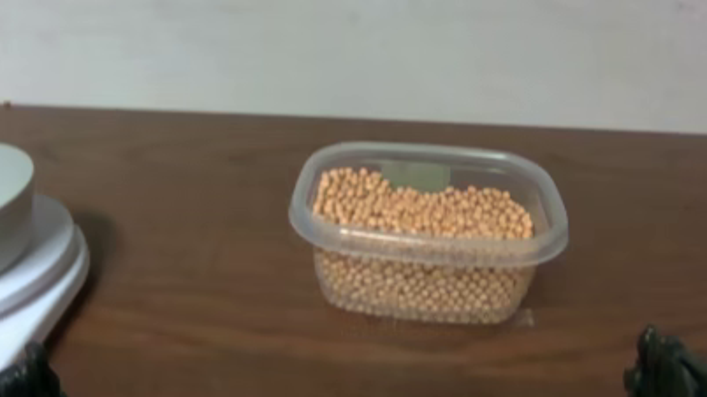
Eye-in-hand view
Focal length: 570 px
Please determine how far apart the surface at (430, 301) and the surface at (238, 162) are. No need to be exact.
About 26 centimeters.
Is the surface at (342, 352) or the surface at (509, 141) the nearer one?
The surface at (342, 352).
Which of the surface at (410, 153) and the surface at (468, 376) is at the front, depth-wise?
The surface at (468, 376).
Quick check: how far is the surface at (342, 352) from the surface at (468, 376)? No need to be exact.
About 7 centimeters.
